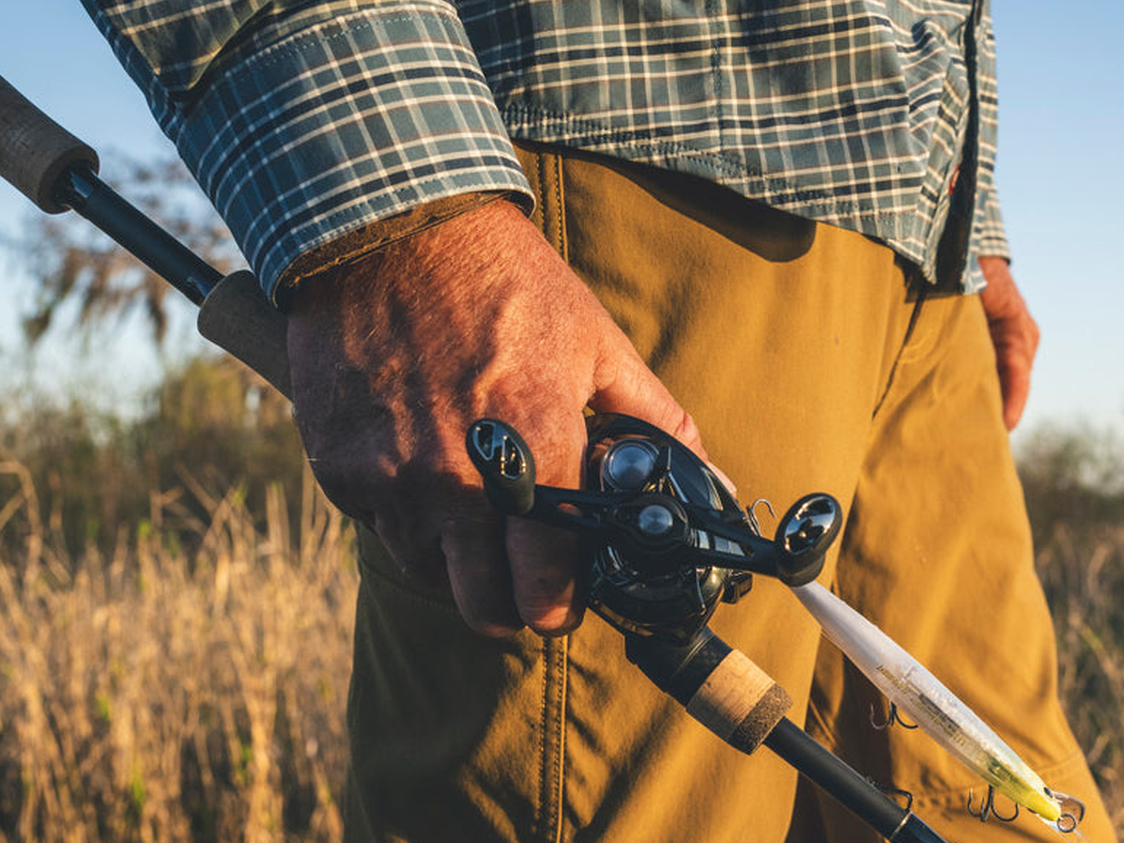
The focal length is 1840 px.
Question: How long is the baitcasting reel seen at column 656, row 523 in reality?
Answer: around 10.9 centimetres

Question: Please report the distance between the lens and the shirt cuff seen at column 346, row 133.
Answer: It's about 55.4 centimetres away.

